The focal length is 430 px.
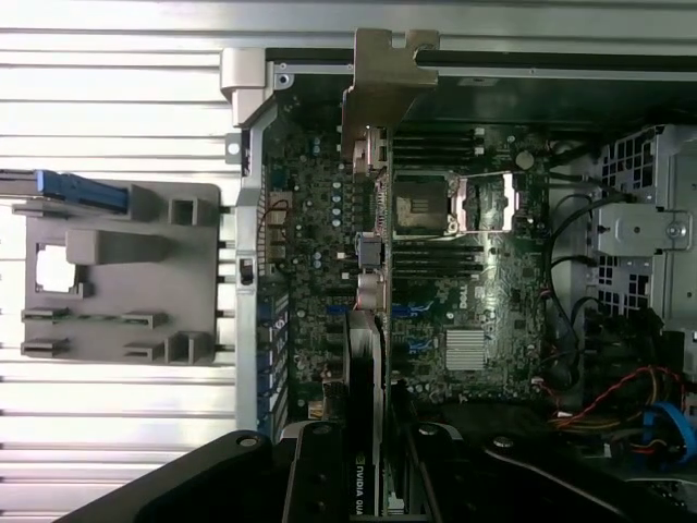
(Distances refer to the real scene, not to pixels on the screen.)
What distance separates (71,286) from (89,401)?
13.9 cm

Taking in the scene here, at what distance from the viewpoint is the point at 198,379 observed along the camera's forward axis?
496mm

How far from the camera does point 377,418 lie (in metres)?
0.135

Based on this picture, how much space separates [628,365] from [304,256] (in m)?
0.338

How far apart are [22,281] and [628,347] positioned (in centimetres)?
65.5

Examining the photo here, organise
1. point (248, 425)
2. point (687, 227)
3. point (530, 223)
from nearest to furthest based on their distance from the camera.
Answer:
point (248, 425)
point (687, 227)
point (530, 223)

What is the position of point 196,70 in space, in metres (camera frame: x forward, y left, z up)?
(0.486, 0.173, 0.224)

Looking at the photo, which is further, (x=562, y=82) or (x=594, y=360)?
(x=594, y=360)

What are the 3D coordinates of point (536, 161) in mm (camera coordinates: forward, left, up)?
(470, -208, 115)

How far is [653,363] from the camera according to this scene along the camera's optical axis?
15.49 inches

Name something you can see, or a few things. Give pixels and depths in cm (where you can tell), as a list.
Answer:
- green motherboard (478,295): 47.5 cm
- gpu (369,274)

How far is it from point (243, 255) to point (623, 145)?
0.402m

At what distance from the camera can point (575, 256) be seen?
483 millimetres

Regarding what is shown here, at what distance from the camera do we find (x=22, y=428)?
501mm

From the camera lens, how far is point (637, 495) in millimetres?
78

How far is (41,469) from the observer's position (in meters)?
0.501

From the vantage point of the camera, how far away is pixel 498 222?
0.465 m

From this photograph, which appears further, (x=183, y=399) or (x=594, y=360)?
(x=183, y=399)
